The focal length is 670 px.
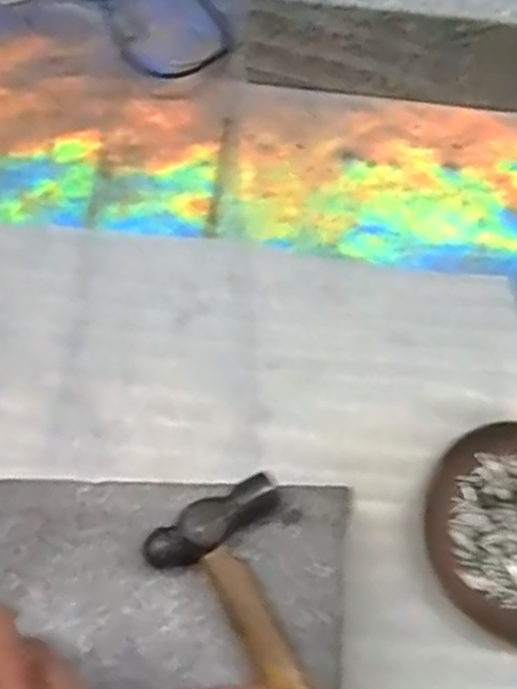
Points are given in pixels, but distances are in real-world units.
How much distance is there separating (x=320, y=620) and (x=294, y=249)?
233mm

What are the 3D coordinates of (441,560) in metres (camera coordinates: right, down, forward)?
(0.101, 0.119, 0.362)

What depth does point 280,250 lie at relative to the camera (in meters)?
0.441

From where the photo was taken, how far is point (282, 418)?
15.60 inches

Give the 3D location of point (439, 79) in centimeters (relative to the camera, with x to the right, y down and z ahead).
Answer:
(13.0, -19.1, 47.0)

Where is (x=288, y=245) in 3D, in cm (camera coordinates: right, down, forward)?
(2.1, -6.6, 44.3)

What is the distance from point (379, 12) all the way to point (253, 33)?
0.087 meters

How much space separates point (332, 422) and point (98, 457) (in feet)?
0.448

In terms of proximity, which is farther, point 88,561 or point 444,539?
point 444,539

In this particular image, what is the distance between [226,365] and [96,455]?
91mm

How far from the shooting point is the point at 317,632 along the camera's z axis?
30.4 centimetres

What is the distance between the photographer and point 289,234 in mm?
448

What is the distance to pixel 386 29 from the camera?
443mm

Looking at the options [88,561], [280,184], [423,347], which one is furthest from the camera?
[280,184]

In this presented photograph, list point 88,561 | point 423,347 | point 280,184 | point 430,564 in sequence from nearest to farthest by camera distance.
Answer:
point 88,561 < point 430,564 < point 423,347 < point 280,184

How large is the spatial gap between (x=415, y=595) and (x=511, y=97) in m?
0.356

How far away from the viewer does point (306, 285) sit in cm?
42.8

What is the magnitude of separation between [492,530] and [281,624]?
13.8 centimetres

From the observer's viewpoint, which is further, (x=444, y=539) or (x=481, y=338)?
(x=481, y=338)

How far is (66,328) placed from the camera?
41.2 cm

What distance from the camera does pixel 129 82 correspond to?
1.620 feet

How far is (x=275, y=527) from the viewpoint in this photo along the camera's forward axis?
0.320 metres

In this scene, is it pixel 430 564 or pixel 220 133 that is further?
pixel 220 133
